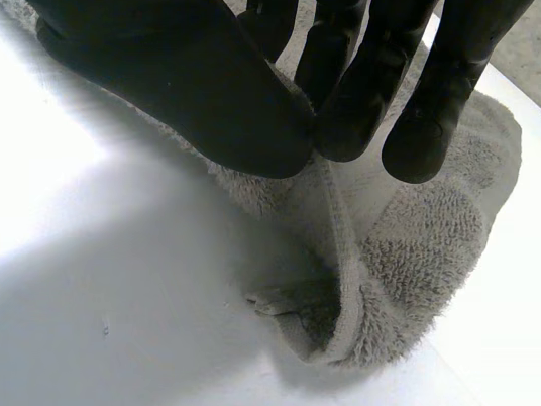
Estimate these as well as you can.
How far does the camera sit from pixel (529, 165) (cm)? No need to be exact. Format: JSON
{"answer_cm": 42}
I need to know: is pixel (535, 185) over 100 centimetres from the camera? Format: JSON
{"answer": false}
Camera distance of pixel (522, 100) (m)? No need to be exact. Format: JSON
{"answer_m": 0.54}
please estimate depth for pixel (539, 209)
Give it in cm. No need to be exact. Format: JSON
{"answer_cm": 37}
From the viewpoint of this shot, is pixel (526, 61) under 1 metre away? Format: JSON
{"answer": true}
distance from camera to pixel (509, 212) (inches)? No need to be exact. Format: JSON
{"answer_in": 14}
